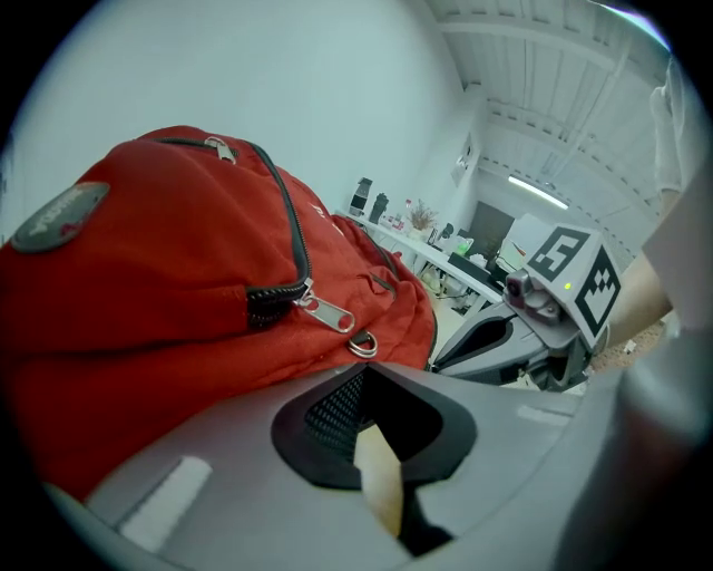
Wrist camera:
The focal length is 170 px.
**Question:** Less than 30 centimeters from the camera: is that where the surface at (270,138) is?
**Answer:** Nope

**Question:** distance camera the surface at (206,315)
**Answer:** I'd estimate 4.4 centimeters.

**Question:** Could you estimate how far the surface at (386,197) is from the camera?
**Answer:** About 97.0 centimeters.

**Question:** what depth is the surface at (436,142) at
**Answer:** Somewhere near 129.9 centimeters.

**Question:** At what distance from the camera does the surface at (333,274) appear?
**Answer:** 12.6 centimeters from the camera.

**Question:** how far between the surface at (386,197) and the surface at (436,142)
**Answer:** Just about 112.1 centimeters.

